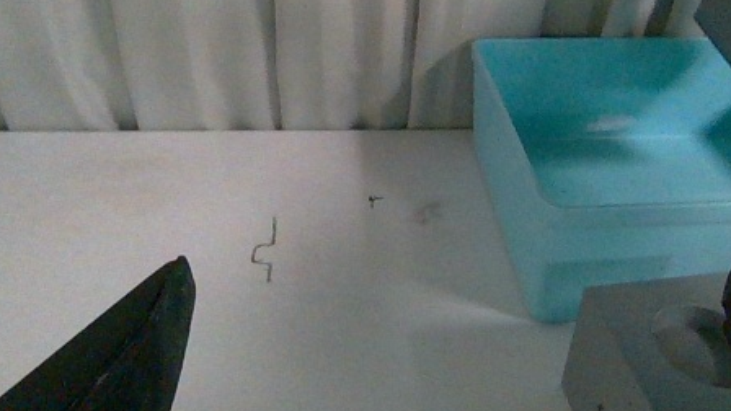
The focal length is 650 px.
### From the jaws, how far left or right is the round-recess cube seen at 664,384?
right: 11.8 centimeters

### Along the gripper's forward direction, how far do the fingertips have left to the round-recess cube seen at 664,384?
11.9 centimeters

